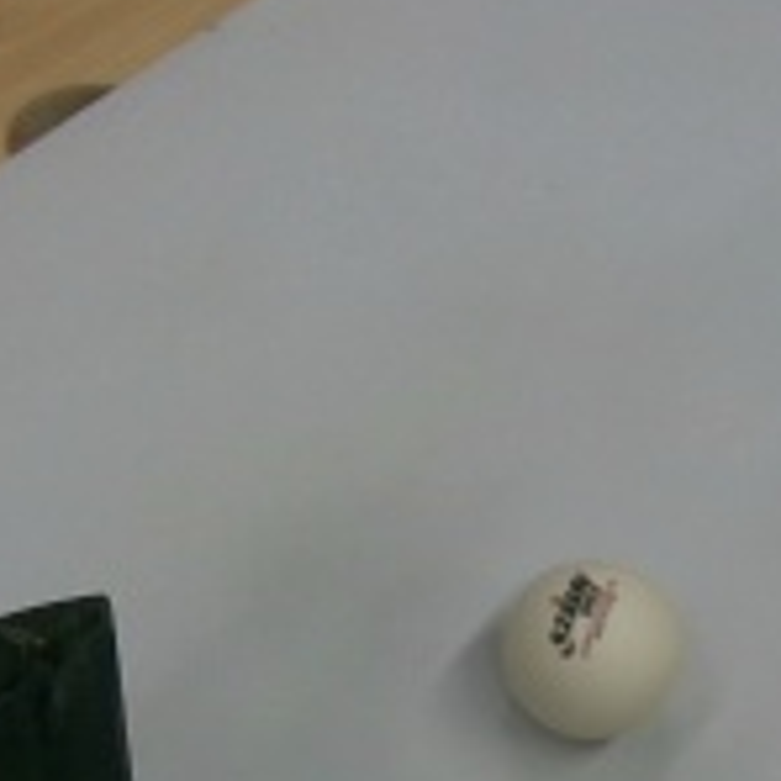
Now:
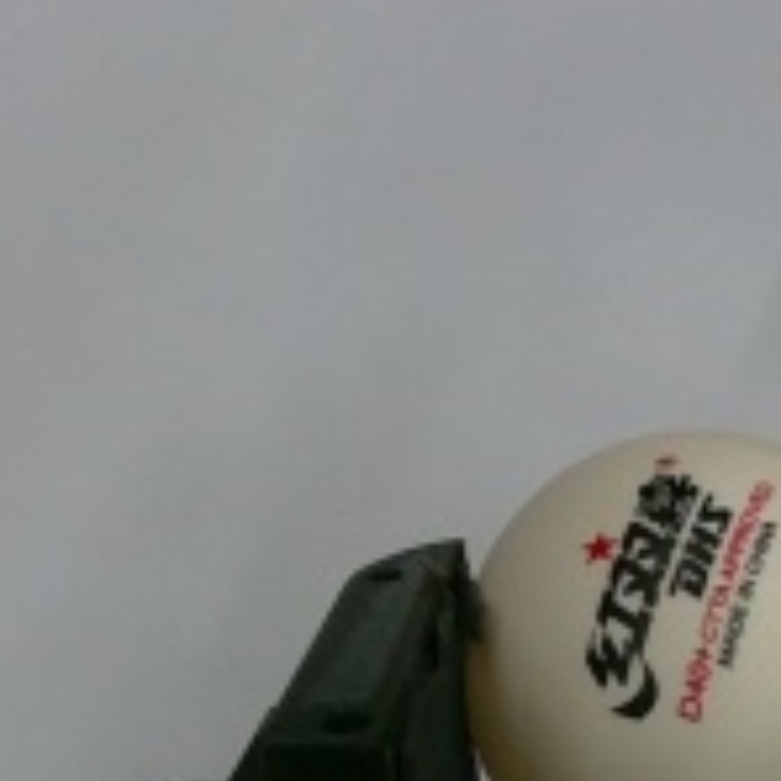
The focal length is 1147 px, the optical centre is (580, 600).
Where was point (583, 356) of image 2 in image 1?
[779, 597]
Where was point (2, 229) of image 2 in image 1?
[311, 377]
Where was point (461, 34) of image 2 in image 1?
[725, 297]
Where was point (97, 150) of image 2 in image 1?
[403, 328]
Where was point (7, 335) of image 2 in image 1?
[297, 466]
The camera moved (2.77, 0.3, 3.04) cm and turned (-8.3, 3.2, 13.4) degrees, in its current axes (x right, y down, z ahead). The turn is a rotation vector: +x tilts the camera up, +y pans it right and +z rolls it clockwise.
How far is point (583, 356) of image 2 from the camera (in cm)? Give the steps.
Same point in image 1: (779, 597)
Lens distortion: small
Corrected for the turn = (779, 597) rotated by (8.3, -3.2, -13.4) degrees = (691, 393)
Disparity in x = 691 - 583 = 108 px
Pixels from centre = 691 - 580 = 111 px
Depth = (focal length * move right - pixels from centre * move ahead) / disparity = (1147 * 2.77 - 111 * 3.04) / 108 = (3177.19 - 337.44) / 108 = 2839.75 / 108 = 26.3 cm
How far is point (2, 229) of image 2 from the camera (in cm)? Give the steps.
Same point in image 1: (311, 377)
Lens distortion: small
Corrected for the turn = (311, 377) rotated by (8.3, -3.2, -13.4) degrees = (165, 276)
Disparity in x = 165 - 2 = 163 px
Pixels from centre = 165 - 580 = -415 px
Depth = (focal length * move right - pixels from centre * move ahead) / disparity = (1147 * 2.77 - (-415) * 3.04) / 163 = (3177.19 - (-1261.6)) / 163 = 4438.79 / 163 = 27.2 cm
